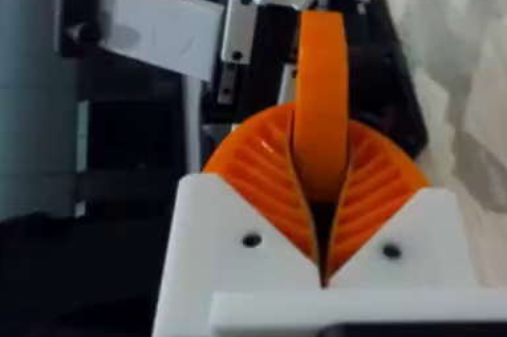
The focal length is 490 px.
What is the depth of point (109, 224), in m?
1.11
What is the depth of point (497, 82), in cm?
35.8
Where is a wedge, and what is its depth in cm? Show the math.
Location: (323, 104)
Endpoints: (321, 11), (321, 202)
Span in the image = 202 - 11 = 191 px
Actual span ≈ 7.4 cm
Distance from the camera = focal length · actual span / span in the image = 490 · 7.4 / 191 = 19.0 cm
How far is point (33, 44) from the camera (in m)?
2.05
